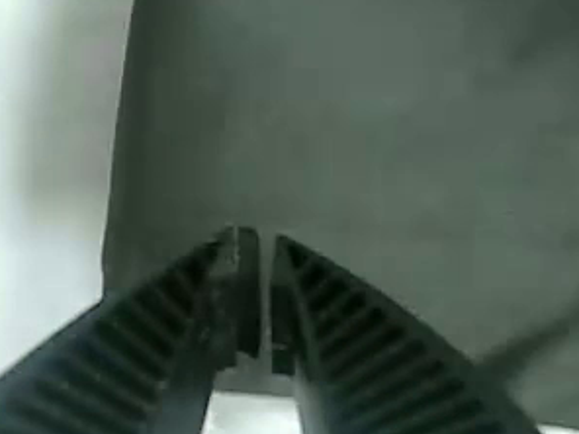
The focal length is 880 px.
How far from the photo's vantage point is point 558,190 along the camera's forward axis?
0.263 metres

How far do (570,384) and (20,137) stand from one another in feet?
0.585

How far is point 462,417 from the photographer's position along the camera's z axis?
0.311 ft

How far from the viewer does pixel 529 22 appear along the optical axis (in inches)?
10.06

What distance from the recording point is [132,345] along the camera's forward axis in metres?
0.107

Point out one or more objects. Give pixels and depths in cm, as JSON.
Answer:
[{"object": "dark green shirt", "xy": [484, 32], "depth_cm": 25.3}]

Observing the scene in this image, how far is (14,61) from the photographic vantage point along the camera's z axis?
26.5 centimetres

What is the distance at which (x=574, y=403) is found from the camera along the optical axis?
0.264 metres

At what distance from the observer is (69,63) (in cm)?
26.7

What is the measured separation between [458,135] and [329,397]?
168mm

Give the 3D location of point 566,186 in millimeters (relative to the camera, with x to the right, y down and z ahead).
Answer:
(83, -9, 263)

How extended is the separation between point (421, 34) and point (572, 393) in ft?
0.374

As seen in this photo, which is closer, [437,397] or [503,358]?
[437,397]

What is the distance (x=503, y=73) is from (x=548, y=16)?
0.072 feet

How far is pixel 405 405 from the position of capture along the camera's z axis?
0.097 m

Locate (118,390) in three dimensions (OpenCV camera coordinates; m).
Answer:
(-0.019, 0.019, 0.100)

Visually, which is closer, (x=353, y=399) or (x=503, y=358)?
(x=353, y=399)

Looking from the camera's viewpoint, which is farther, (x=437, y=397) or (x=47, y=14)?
(x=47, y=14)
